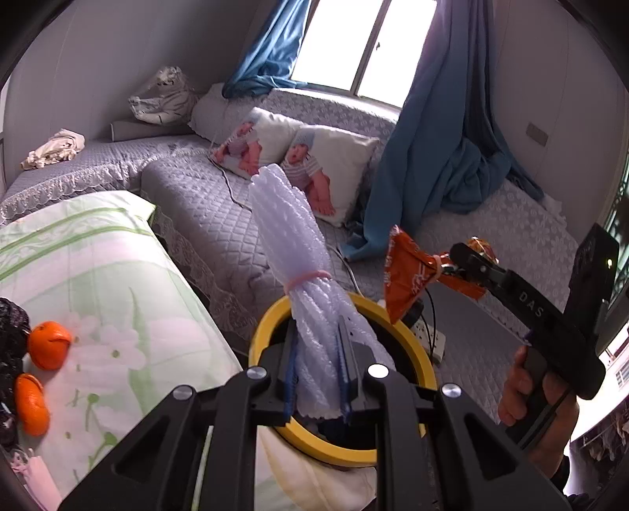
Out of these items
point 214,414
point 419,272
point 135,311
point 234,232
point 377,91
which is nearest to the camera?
point 214,414

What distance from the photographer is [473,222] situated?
74.2 cm

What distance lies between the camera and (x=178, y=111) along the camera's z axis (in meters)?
1.41

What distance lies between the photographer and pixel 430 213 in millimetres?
818

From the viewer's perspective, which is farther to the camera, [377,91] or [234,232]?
[377,91]

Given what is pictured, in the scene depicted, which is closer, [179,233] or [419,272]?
[419,272]

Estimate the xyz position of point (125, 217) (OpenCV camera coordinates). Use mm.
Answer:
(-361, -95, 350)

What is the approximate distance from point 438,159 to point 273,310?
81.8 centimetres

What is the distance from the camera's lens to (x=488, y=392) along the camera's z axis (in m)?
0.42

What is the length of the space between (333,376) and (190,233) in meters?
0.69

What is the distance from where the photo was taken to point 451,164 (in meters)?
0.73

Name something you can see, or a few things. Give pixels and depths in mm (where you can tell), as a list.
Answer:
- black bin (271,318): 300 mm
- black plastic bag (11,326)
- green floral bedcover (118,282): 235 mm

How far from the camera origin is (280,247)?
128 millimetres

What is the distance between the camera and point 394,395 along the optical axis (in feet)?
0.21

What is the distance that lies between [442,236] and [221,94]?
5.827ft

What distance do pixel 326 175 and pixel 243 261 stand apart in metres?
0.49

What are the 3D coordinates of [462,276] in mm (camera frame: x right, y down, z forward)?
(132, 8, 187)

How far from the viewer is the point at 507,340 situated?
2.066 feet
